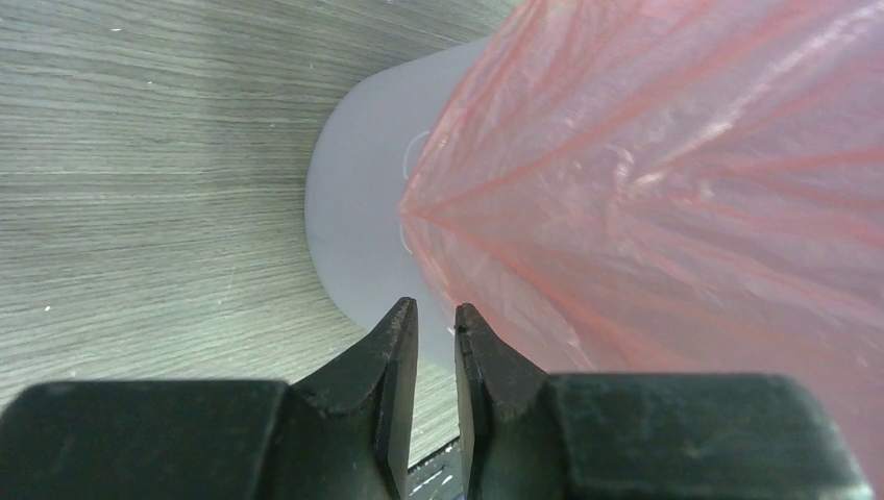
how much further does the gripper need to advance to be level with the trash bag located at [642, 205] 0.6cm.
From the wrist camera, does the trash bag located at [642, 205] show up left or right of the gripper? Right.
